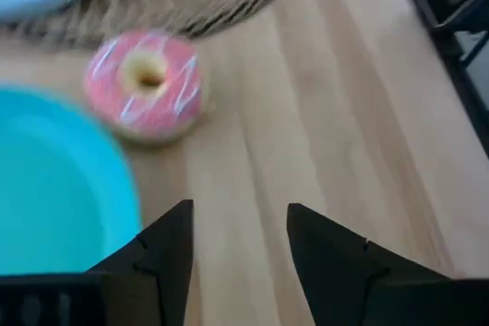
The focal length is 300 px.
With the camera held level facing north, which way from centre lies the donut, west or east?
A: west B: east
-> A
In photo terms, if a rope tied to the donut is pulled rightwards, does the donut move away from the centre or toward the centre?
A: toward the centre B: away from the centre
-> A
